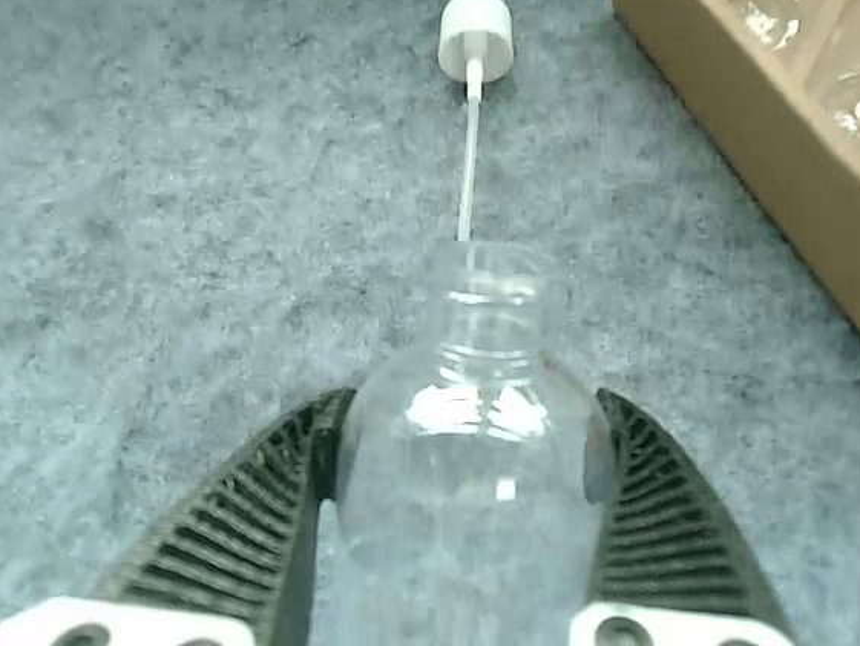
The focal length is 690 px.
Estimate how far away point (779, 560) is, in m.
0.158
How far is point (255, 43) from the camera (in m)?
0.249
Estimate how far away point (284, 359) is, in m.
0.197
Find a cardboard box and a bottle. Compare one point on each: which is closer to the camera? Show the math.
Cardboard box: pixel (830, 197), depth: about 15.8 cm
Bottle: pixel (474, 462), depth: about 10.9 cm
Comparison: 10.9 < 15.8
Closer to the camera: bottle
